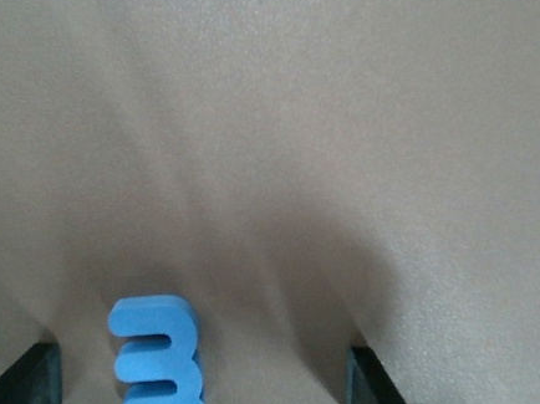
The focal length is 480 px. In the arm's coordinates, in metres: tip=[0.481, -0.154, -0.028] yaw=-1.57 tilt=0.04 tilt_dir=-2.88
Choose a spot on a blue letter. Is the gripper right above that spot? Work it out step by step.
Blue letter: at (158, 362)
Where the gripper would land: (205, 367)
Error right in the image ≈ -0.011 m
Error up in the image ≈ 0.017 m
Image right, in the arm's axes = (cos(yaw), sin(yaw)) = (cos(-1.57), sin(-1.57)) = (0.001, -1.000)
Image up, in the arm's axes = (-sin(yaw), cos(yaw)) = (1.000, 0.001)
Move = error right · image right + error up · image up = -0.011 · (0.001, -1.000) + 0.017 · (1.000, 0.001) = (0.017, 0.011) m
Goal = tip + move = (0.481, -0.154) + (0.017, 0.011) = (0.498, -0.143) m
Distance to move = √(0.017² + 0.011²) = 0.02025 m
Lined up (within 0.02 m)? 0.02025 ≥ 0.02, so no
